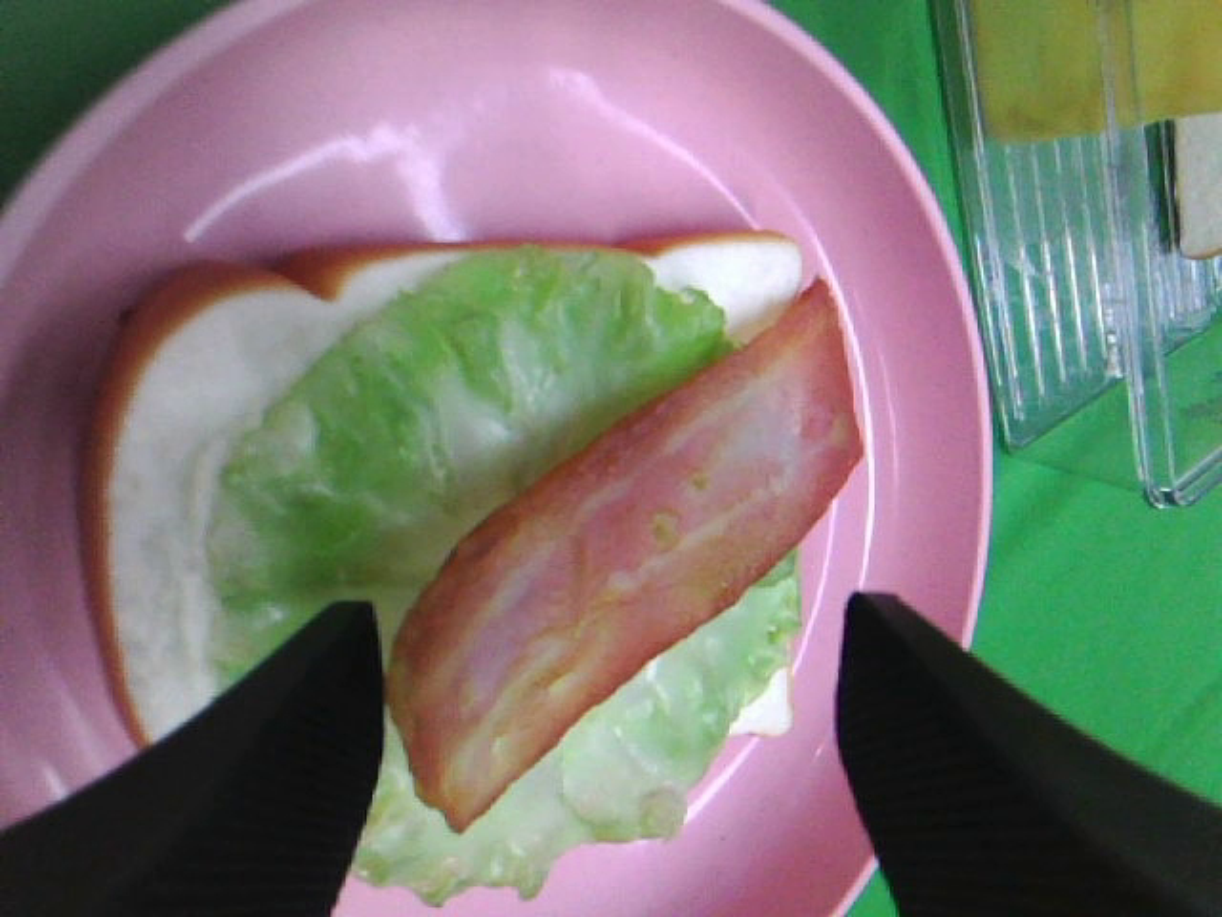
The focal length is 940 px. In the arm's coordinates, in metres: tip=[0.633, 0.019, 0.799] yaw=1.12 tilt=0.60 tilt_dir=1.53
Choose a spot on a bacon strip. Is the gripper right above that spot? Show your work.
Bacon strip: pixel (642, 535)
Going straight down, the gripper lands at: (504, 598)
Error right in the picture: about 0.029 m
Error up in the picture: about 0.005 m
Picture right, in the arm's axes = (cos(yaw), sin(yaw)) = (cos(1.12), sin(1.12)) = (0.436, 0.900)
Picture up, in the arm's axes = (-sin(yaw), cos(yaw)) = (-0.900, 0.436)
Move = error right * picture right + error up * picture up = 0.029 * (0.436, 0.900) + 0.005 * (-0.900, 0.436) = (0.008, 0.028) m
Goal = tip + move = (0.633, 0.019) + (0.008, 0.028) = (0.641, 0.047) m
Distance to move = sqrt(0.008^2 + 0.028^2) = 0.029 m
Lined up (within 0.02 m)? 0.029 >= 0.02, so no
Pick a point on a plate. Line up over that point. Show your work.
Plate: pixel (298, 123)
Going straight down, the gripper lands at: (504, 598)
Error right in the picture: about -0.022 m
Error up in the picture: about 0.070 m
Picture right, in the arm's axes = (cos(yaw), sin(yaw)) = (cos(1.12), sin(1.12)) = (0.436, 0.900)
Picture up, in the arm's axes = (-sin(yaw), cos(yaw)) = (-0.900, 0.436)
Move = error right * picture right + error up * picture up = -0.022 * (0.436, 0.900) + 0.070 * (-0.900, 0.436) = (-0.073, 0.011) m
Goal = tip + move = (0.633, 0.019) + (-0.073, 0.011) = (0.560, 0.030) m
Distance to move = sqrt((-0.073)^2 + 0.011^2) = 0.074 m
Lined up before the move (within 0.02 m)? 0.074 >= 0.02, so no
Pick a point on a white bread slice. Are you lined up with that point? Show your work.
White bread slice: pixel (214, 344)
Going straight down, the gripper lands at: (504, 598)
Error right in the picture: about -0.037 m
Error up in the picture: about 0.038 m
Picture right, in the arm's axes = (cos(yaw), sin(yaw)) = (cos(1.12), sin(1.12)) = (0.436, 0.900)
Picture up, in the arm's axes = (-sin(yaw), cos(yaw)) = (-0.900, 0.436)
Move = error right * picture right + error up * picture up = -0.037 * (0.436, 0.900) + 0.038 * (-0.900, 0.436) = (-0.050, -0.017) m
Goal = tip + move = (0.633, 0.019) + (-0.050, -0.017) = (0.583, 0.002) m
Distance to move = sqrt((-0.050)^2 + (-0.017)^2) = 0.053 m
Lined up (within 0.02 m)? 0.053 >= 0.02, so no
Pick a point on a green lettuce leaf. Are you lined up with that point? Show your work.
Green lettuce leaf: pixel (499, 367)
Going straight down, the gripper lands at: (504, 598)
Error right in the picture: about 0.004 m
Error up in the picture: about 0.034 m
Picture right, in the arm's axes = (cos(yaw), sin(yaw)) = (cos(1.12), sin(1.12)) = (0.436, 0.900)
Picture up, in the arm's axes = (-sin(yaw), cos(yaw)) = (-0.900, 0.436)
Move = error right * picture right + error up * picture up = 0.004 * (0.436, 0.900) + 0.034 * (-0.900, 0.436) = (-0.029, 0.018) m
Goal = tip + move = (0.633, 0.019) + (-0.029, 0.018) = (0.604, 0.037) m
Distance to move = sqrt((-0.029)^2 + 0.018^2) = 0.034 m
Lined up (within 0.02 m)? 0.034 >= 0.02, so no
